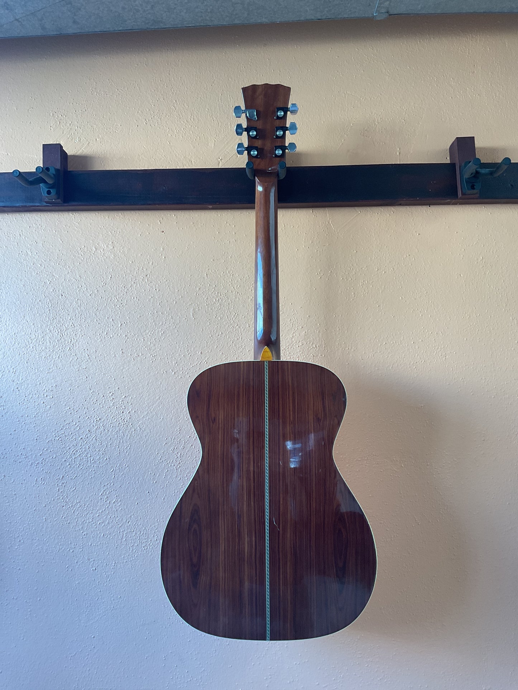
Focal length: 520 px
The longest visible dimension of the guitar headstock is 0.176 metres.
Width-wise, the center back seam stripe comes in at 0.007 metres.
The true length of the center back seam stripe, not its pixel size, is 0.489 metres.
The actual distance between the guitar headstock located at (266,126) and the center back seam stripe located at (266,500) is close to 0.725 metres.
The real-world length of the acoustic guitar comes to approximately 0.978 metres.
